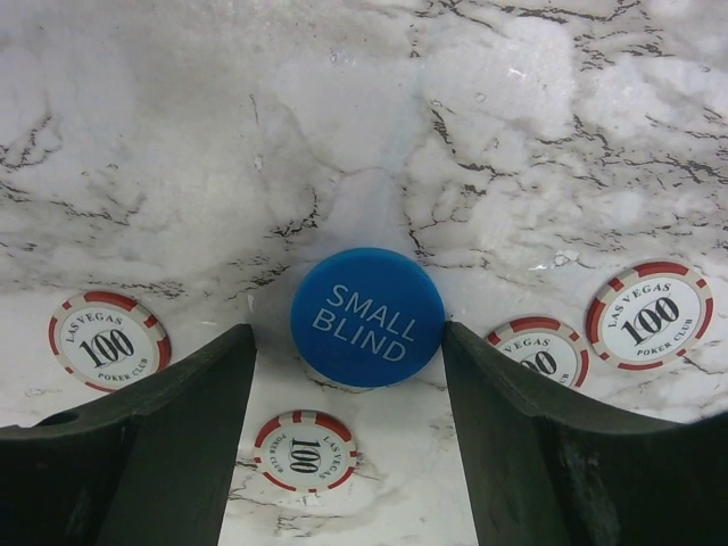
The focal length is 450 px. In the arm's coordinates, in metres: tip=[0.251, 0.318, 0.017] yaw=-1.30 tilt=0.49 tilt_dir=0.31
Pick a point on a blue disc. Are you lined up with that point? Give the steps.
Blue disc: pixel (367, 313)
Spot straight below the gripper: (348, 334)
Gap right in the image ≈ 0.007 m
Gap up in the image ≈ 0.010 m
Image right, in the arm's axes = (cos(yaw), sin(yaw)) = (cos(-1.30), sin(-1.30)) = (0.267, -0.964)
Image up, in the arm's axes = (-sin(yaw), cos(yaw)) = (0.964, 0.267)
Move = gap right × image right + gap up × image up = 0.007 × (0.267, -0.964) + 0.010 × (0.964, 0.267) = (0.012, -0.004) m
Goal = tip + move = (0.251, 0.318) + (0.012, -0.004) = (0.263, 0.314) m
Length of the move = √(0.012² + (-0.004)²) = 0.013 m
Lined up (within 0.02 m)? 0.013 < 0.02, so yes
